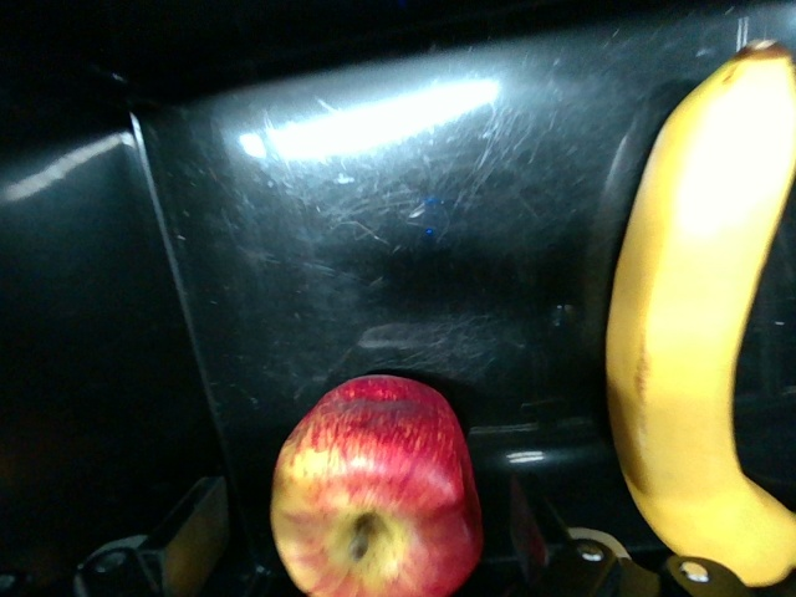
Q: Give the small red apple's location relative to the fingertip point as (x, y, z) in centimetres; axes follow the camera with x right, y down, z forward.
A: (0.3, -0.9, -2.7)
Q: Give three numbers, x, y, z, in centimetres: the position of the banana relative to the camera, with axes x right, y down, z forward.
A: (8.9, 1.0, 14.6)
